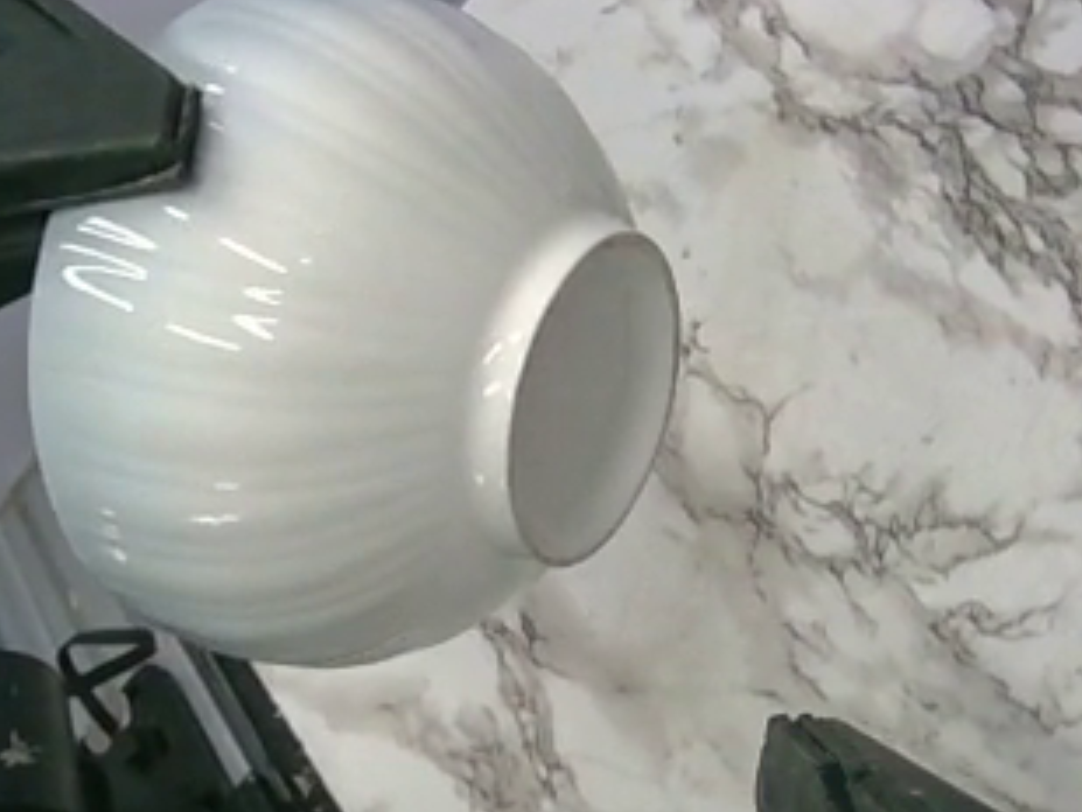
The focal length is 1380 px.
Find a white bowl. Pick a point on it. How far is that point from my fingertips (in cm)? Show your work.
Where the fingertips would meet: pixel (377, 757), depth ~ 14.9 cm
White bowl: pixel (355, 376), depth ~ 19.1 cm
Ahead = object depth - fingertip depth = 19.1 - 14.9 = 4.2 cm
Right of the fingertips ~ -0.5 cm
Down from the fingertips ~ -4.7 cm
Total distance = sqrt(ahead**2 + right**2 + down**2) = sqrt(4.2**2 + (-0.5)**2 + (-4.7)**2) = 6.3 cm
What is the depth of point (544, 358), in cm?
19.7
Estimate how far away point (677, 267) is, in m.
0.505
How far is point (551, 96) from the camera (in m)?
0.219
